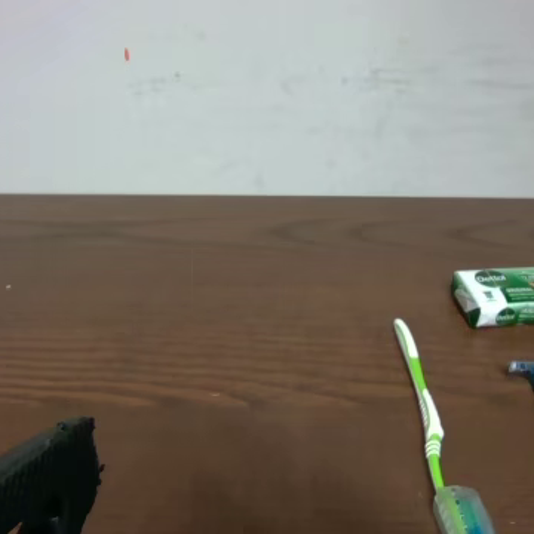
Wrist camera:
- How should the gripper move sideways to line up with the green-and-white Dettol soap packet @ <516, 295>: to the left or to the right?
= right
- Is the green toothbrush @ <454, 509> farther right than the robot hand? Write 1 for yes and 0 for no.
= 1
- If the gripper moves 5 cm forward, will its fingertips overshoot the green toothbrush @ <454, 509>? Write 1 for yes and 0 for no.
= 0
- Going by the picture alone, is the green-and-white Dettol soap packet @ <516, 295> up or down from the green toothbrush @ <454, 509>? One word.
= up
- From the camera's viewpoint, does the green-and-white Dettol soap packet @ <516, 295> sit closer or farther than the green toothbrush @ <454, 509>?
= farther
